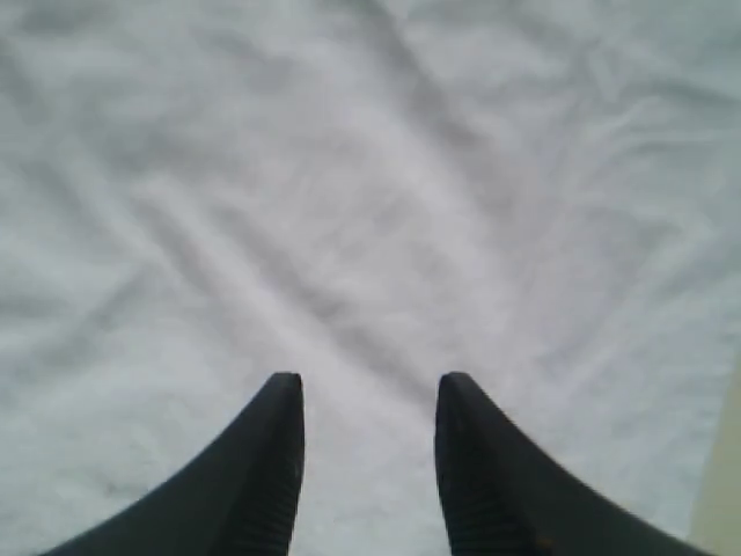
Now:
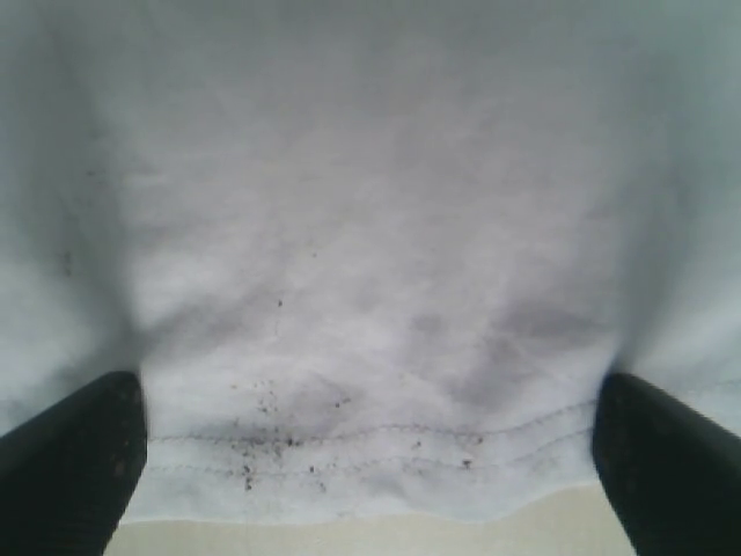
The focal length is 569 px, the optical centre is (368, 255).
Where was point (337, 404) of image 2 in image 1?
out of view
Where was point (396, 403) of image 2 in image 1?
out of view
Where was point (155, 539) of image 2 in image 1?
out of view
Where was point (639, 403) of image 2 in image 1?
on the gripper
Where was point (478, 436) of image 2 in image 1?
out of view
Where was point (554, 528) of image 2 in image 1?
out of view
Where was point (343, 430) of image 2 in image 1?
out of view
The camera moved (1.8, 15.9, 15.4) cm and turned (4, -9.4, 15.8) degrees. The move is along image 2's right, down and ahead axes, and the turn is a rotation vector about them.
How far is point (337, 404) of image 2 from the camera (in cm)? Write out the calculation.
Match in image 1: out of view, so can't triangulate
Depth ≈ 11.7 cm
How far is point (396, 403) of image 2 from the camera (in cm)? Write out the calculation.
Match in image 1: out of view, so can't triangulate
Depth ≈ 11.8 cm
